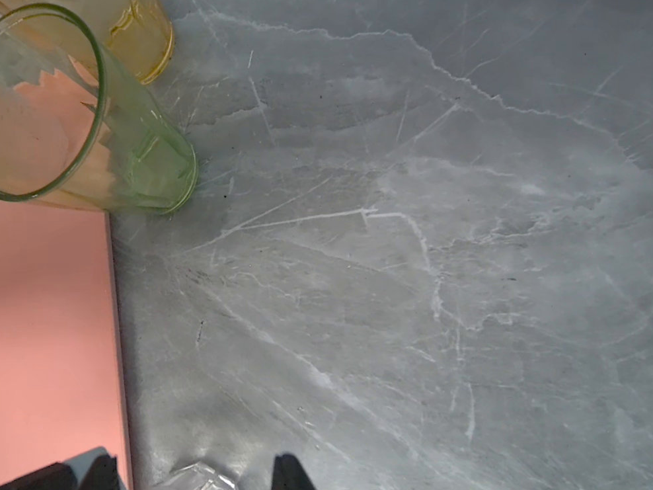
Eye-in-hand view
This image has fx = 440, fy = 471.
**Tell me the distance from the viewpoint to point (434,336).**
About 28.3 centimeters

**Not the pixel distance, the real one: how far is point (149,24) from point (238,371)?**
About 21.9 centimeters

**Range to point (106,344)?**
About 29.4 centimeters

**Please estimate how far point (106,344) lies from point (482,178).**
About 26.3 centimeters

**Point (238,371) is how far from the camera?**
About 28.9 centimeters

